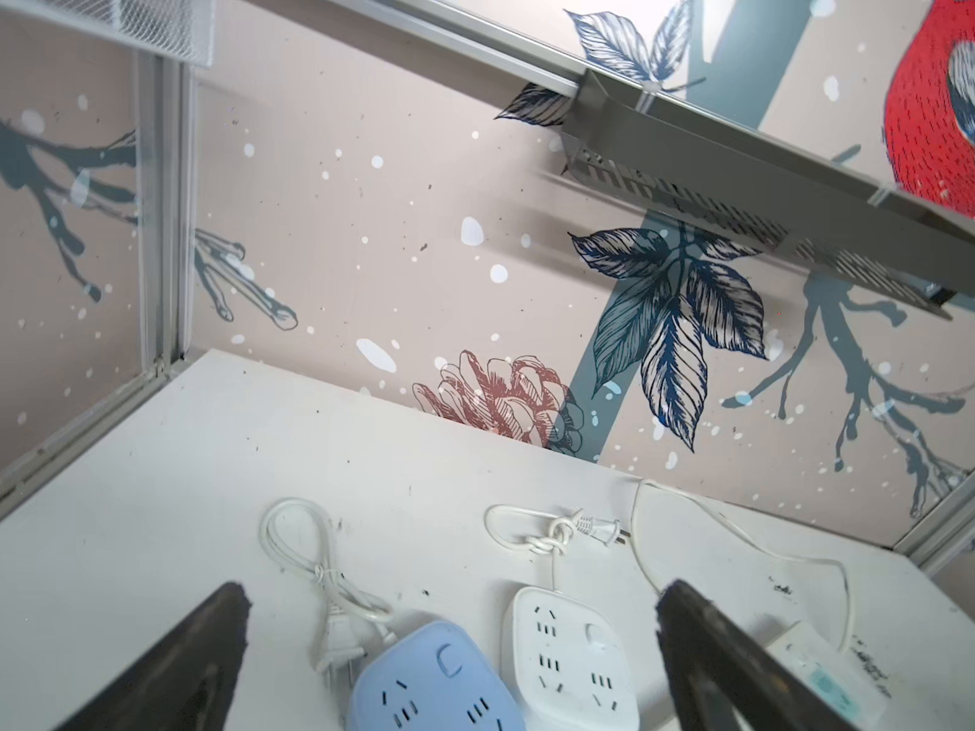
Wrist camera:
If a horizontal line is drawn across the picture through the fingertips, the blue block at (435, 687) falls below it.
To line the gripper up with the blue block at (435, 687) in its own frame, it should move 1 centimeter to the left and 22 centimeters down.
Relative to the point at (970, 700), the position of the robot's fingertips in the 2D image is higher.
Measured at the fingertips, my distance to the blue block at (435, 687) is 24 centimeters.
